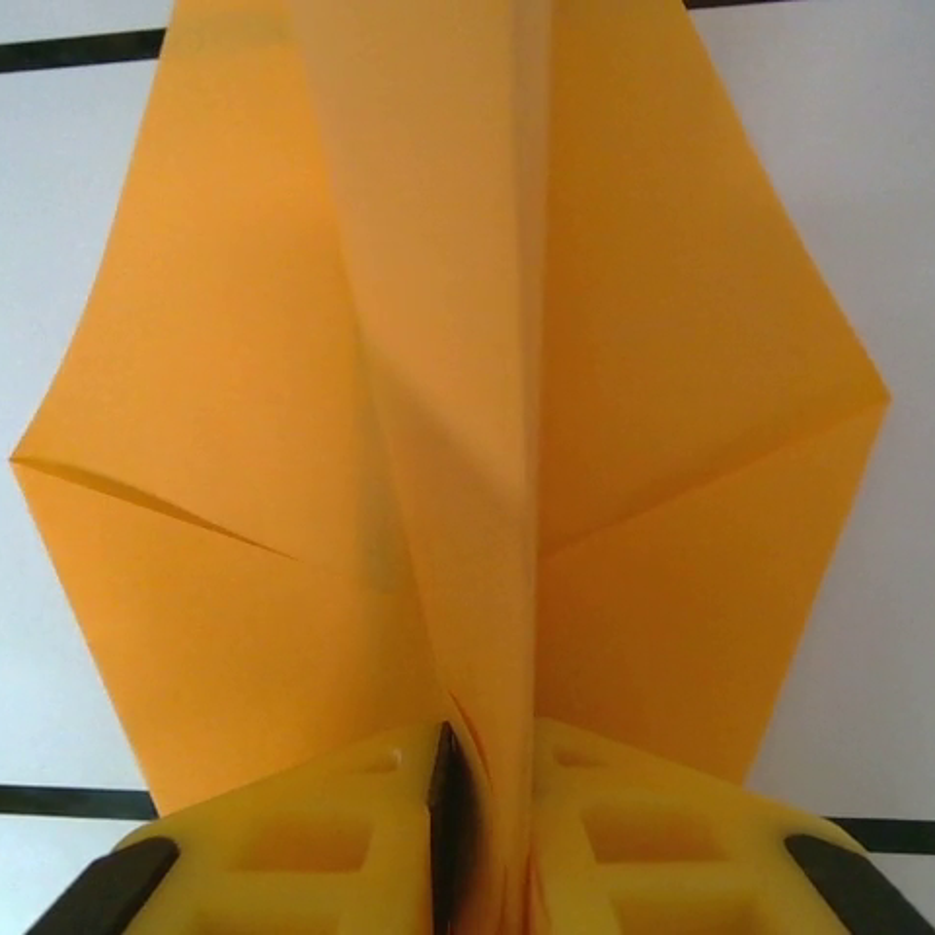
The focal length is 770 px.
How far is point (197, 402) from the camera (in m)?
0.10
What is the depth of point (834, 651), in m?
0.09
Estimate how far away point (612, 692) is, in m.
0.09
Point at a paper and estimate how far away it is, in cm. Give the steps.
Position in the image: (464, 404)
Edge pixels: (91, 294), (826, 559)
Apparent size = √((826 - 91)² + (559 - 294)²) = 781 px
True size ≈ 9.6 cm
Distance from the camera = focal length × true size / apparent size = 770 × 9.6 / 781 = 9.5 cm
